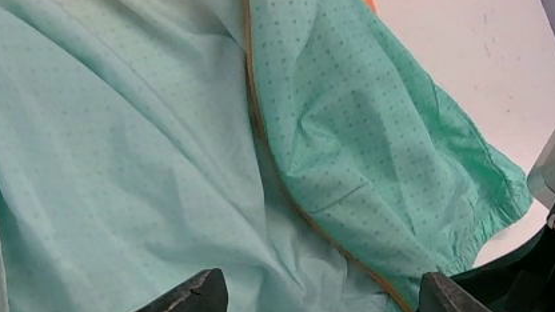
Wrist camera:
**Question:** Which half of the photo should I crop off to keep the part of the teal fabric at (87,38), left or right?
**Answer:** right

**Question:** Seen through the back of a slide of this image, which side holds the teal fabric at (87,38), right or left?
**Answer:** right

